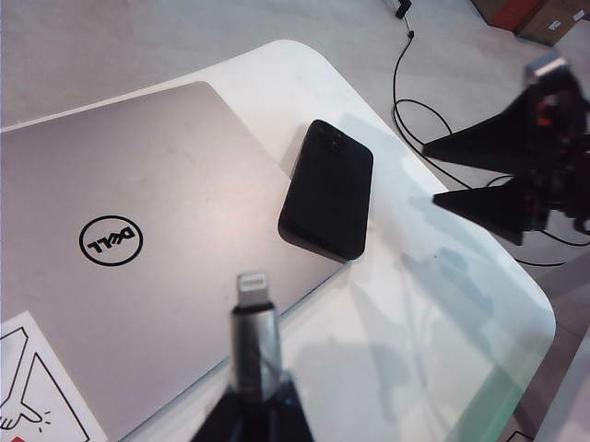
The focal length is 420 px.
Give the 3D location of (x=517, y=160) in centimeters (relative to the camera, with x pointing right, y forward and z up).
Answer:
(14.6, 28.6, 4.2)

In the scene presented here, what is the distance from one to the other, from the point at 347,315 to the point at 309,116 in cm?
23.5

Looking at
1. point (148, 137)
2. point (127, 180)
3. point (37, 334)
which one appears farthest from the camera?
point (148, 137)

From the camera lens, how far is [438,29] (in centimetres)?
237.0

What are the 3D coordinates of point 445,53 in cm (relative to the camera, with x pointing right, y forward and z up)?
(76.1, 224.1, 89.8)

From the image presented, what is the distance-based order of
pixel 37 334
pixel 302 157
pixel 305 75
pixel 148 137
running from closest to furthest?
pixel 37 334 < pixel 148 137 < pixel 302 157 < pixel 305 75

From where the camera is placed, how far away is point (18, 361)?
23.7 centimetres

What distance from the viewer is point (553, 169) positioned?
0.306 m

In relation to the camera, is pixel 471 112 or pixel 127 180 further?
pixel 471 112

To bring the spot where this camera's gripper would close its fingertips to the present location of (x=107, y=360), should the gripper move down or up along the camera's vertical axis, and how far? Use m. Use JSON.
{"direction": "down", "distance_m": 0.046}

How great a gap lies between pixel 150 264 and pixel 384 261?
217 millimetres

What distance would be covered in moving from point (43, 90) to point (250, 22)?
860 millimetres

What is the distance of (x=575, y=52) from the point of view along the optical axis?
3001 millimetres

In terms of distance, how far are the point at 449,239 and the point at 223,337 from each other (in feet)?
0.915

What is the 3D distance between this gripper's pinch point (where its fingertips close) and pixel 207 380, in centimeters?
21.3

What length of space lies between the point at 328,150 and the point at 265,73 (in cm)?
13.3

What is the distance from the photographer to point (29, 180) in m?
0.294

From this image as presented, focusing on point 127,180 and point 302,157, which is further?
point 302,157

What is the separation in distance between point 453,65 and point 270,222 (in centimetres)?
218.1

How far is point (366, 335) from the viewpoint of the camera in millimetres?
356

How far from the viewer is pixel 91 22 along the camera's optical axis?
1.368 meters

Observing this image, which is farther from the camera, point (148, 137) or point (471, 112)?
point (471, 112)

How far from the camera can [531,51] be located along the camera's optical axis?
2.730 m

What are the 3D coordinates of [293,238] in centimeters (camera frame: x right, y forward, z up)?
(-0.8, 35.4, -1.4)

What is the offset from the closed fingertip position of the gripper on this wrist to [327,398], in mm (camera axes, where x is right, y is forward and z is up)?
(28, 220, -94)

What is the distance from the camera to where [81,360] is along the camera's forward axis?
25.0 centimetres

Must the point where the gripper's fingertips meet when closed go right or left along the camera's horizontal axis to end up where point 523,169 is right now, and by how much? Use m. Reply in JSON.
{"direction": "right", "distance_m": 0.160}
